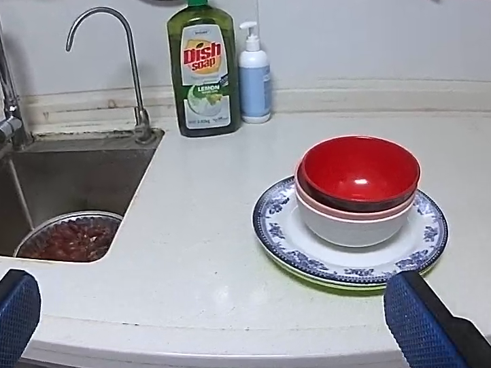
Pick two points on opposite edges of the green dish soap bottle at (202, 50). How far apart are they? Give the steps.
Actual span ≈ 10.6 cm
Endpoints: (170, 54), (234, 47)
Apparent span = √((234 − 170)² + (54 − 47)²) = 64 px
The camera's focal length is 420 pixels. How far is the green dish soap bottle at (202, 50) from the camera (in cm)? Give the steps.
Depth = focal length × actual span / apparent span = 420 × 10.6 / 64 = 69.6 cm
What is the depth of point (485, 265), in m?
0.37
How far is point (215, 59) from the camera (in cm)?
67.0
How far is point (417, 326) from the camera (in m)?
0.09
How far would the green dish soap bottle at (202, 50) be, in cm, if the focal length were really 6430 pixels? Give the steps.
Depth = focal length × actual span / apparent span = 6430 × 10.6 / 64 = 1065.0 cm
